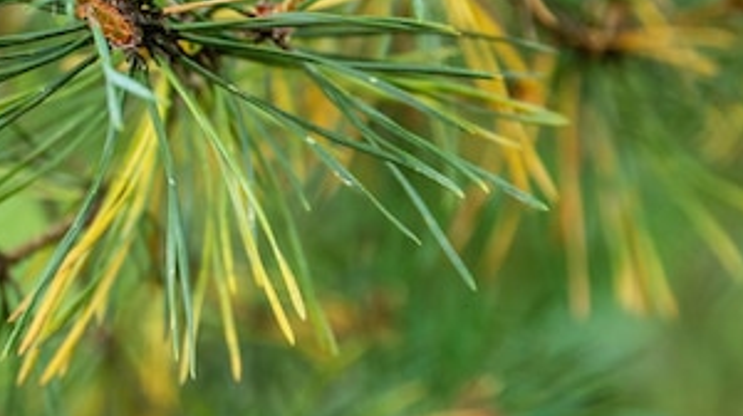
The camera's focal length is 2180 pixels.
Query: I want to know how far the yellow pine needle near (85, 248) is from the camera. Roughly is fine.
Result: 331 mm
